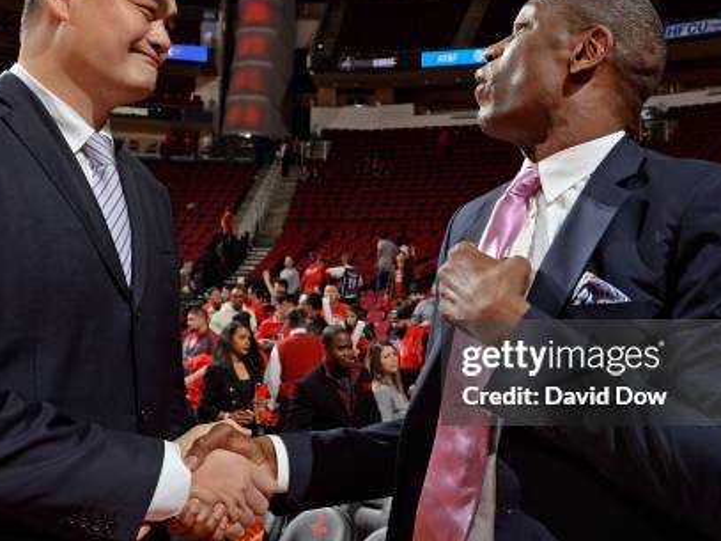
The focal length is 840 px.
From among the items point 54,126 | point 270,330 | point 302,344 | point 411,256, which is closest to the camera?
point 54,126

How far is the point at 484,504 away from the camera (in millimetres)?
1346

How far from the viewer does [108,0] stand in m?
1.59

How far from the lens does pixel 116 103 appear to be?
1653 mm

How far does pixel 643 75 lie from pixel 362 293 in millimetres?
13023

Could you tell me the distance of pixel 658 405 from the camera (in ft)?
3.79

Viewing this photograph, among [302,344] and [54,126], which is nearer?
[54,126]

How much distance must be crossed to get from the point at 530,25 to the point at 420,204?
18339mm

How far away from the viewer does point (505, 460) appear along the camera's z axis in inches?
51.9

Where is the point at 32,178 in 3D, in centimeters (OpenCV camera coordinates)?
(-54, -15, 138)

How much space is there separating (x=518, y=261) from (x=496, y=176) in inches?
746

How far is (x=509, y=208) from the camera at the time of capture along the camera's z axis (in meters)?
1.52

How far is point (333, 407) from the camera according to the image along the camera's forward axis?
5.41 m

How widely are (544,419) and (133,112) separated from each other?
24491 mm

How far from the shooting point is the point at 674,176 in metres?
1.37

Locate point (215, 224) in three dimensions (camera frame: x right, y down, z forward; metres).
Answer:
(-3.67, -1.17, 21.22)

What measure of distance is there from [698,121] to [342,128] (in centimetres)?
972

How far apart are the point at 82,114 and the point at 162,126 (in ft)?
79.5

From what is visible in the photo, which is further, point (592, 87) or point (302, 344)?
point (302, 344)

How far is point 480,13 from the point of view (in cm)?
2336

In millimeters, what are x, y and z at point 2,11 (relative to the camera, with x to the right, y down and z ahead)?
(-10812, -7814, 25105)

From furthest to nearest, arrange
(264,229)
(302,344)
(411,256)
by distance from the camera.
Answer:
1. (264,229)
2. (411,256)
3. (302,344)
